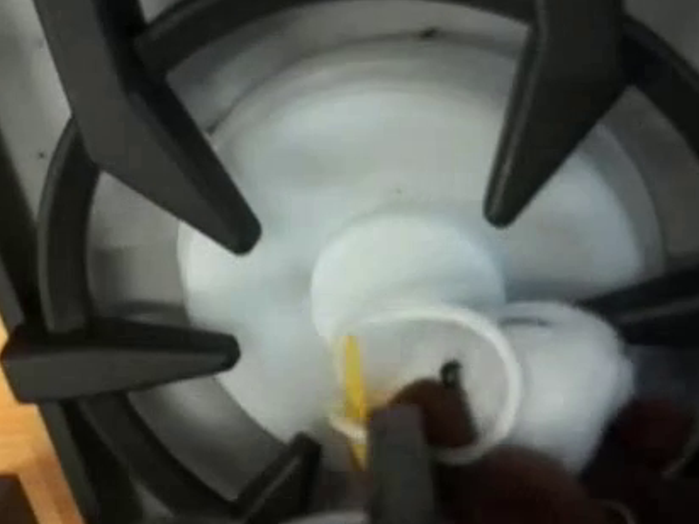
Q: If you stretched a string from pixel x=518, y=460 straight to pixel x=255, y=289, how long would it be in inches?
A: 2.2 inches
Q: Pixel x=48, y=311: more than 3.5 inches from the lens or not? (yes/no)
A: yes
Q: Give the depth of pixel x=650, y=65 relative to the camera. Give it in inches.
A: 6.3 inches
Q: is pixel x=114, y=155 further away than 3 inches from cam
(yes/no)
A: yes
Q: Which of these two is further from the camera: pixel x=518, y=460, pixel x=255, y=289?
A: pixel x=255, y=289
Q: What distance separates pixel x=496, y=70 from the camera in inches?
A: 6.8 inches
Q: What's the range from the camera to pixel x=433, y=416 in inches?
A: 6.2 inches
